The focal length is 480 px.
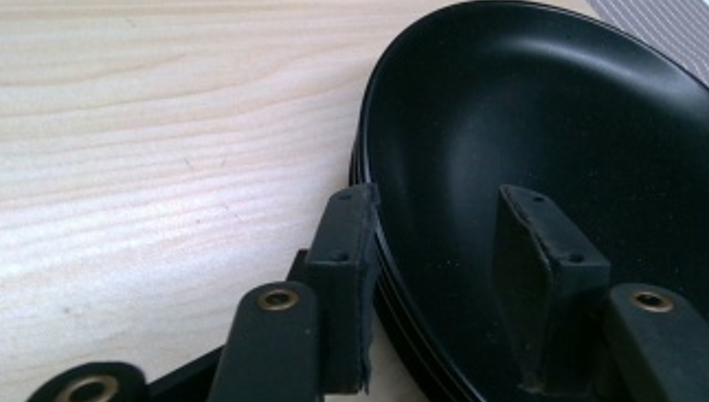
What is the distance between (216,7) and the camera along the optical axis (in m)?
0.237

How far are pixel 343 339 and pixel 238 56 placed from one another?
0.179 meters

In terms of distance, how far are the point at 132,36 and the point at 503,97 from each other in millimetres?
165

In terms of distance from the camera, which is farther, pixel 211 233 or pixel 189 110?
pixel 189 110

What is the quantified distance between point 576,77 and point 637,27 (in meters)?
0.172

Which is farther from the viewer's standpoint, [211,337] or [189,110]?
[189,110]

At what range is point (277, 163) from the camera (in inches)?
7.87

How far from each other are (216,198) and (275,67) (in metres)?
0.076

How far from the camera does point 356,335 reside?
3.03 inches

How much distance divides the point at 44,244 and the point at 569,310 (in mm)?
161

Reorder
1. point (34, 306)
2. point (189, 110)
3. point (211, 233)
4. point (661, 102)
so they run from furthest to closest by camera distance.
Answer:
point (661, 102) → point (189, 110) → point (211, 233) → point (34, 306)

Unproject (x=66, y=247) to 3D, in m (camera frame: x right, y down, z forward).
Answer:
(-0.093, 0.015, 0.164)

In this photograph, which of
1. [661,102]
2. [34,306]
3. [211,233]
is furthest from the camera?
[661,102]

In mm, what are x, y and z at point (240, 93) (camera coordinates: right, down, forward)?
(-49, -47, 213)

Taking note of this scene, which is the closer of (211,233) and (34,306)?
(34,306)

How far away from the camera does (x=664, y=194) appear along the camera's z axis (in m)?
0.208

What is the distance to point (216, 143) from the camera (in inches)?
7.78

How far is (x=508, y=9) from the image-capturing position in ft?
0.702

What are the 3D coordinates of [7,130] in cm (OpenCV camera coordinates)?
(-12.2, -2.5, 17.9)

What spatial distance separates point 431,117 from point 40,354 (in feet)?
0.499

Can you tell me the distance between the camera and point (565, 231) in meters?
0.082

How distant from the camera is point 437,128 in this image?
0.192 meters

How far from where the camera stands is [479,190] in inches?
7.53
